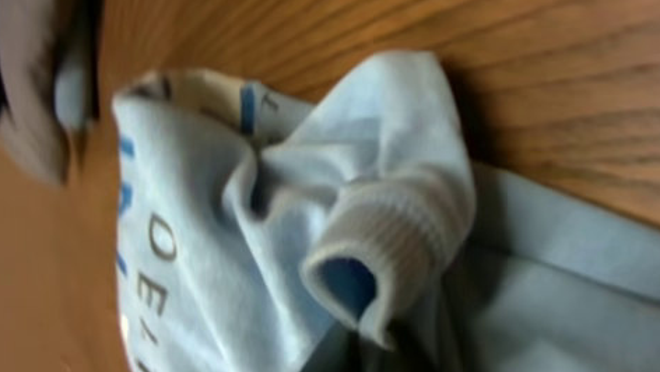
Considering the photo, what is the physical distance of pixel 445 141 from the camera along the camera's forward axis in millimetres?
97

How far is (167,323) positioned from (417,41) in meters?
0.112

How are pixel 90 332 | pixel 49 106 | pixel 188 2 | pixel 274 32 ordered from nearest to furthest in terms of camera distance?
pixel 274 32 < pixel 188 2 < pixel 49 106 < pixel 90 332

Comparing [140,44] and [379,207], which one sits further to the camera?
[140,44]

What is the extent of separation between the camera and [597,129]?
9.0 centimetres

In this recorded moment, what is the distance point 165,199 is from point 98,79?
0.381 meters

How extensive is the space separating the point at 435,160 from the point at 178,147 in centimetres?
8.1

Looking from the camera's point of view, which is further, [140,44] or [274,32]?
[140,44]

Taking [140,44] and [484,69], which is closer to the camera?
[484,69]

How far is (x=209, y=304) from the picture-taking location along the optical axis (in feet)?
0.415

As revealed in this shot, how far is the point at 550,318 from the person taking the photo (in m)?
0.097

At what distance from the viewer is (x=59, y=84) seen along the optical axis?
1.485 ft

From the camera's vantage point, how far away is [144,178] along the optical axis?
0.146 m

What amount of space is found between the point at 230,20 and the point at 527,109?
0.539 ft

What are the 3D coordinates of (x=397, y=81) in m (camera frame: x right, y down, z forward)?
(0.016, -0.024, 0.105)

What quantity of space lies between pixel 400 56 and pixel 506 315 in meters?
0.066

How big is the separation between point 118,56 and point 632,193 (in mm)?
399

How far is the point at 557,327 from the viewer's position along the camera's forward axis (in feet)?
0.316

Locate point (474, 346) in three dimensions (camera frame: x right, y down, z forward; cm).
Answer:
(3.6, 3.9, 10.9)

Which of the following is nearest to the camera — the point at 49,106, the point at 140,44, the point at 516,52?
the point at 516,52

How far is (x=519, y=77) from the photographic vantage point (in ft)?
0.341

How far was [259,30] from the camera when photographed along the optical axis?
20.0cm

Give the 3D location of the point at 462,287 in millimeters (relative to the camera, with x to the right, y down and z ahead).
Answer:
(33, 25, 110)
